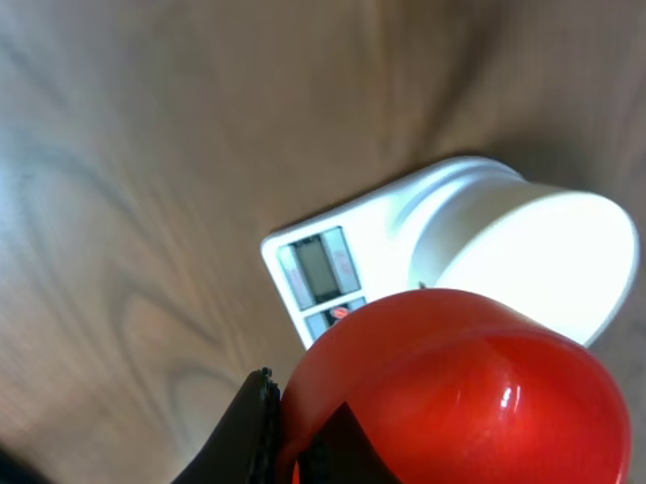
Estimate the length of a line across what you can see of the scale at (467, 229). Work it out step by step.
Physical span ~ 26.2 cm
Opposite edges: (261, 253), (637, 249)
Apparent span = sqrt((637 - 261)**2 + (253 - 249)**2) = 376 px
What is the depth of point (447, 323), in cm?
7.8
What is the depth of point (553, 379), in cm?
9.4
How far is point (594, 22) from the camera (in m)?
0.325
